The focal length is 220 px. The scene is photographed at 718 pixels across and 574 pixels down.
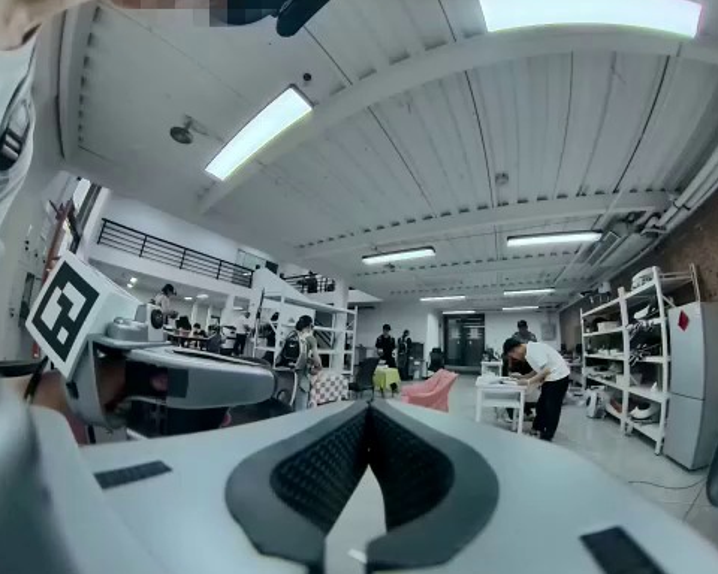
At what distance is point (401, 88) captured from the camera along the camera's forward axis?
1112 mm

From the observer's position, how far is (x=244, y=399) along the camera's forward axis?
0.459 ft

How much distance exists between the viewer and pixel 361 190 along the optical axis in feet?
8.216

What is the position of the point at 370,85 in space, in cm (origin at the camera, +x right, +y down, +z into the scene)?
(5.4, -132.5, 119.5)

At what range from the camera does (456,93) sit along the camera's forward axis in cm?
122.1

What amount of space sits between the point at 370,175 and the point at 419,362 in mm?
4620

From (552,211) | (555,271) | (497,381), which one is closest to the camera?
(552,211)

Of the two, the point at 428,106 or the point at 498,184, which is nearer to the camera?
the point at 428,106

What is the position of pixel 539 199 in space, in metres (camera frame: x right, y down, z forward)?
(2.127, -1.061, 2.119)

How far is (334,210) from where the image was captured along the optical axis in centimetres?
294.5

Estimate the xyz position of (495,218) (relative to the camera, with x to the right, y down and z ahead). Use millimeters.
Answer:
(1650, -838, 2396)

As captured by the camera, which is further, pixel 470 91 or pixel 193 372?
pixel 470 91

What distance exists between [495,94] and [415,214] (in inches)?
70.45

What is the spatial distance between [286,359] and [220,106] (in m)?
2.505

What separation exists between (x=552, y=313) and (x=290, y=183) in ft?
23.150

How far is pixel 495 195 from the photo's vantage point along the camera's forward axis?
2.234 metres

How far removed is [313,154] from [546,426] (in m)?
3.977

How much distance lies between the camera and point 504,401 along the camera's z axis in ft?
7.278

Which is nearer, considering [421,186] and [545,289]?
[421,186]

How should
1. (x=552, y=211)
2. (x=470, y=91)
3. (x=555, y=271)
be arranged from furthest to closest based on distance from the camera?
1. (x=555, y=271)
2. (x=552, y=211)
3. (x=470, y=91)

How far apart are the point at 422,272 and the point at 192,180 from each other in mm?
4399

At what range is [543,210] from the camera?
207.7 cm

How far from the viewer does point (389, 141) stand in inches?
69.49
